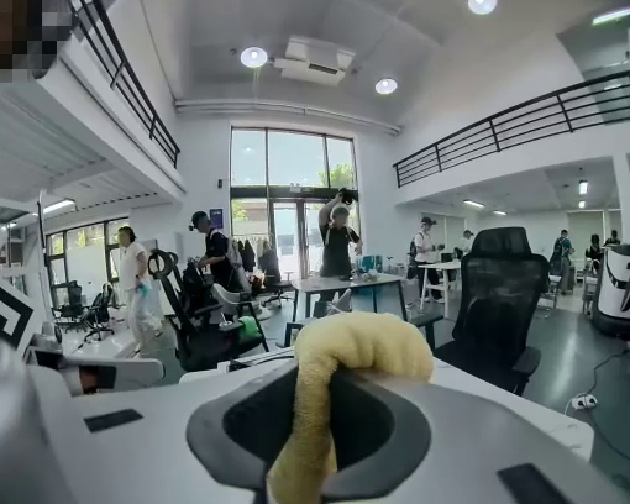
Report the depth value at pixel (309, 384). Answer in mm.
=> ~79 millimeters.
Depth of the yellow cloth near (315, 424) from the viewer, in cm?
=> ~7.5 centimeters.
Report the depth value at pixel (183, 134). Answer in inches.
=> ~143.9 inches.
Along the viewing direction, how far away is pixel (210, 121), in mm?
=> ~3871 millimeters.
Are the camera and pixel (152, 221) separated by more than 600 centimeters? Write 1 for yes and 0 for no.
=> 0
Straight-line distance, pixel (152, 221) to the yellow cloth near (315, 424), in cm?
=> ~508.4 centimeters.
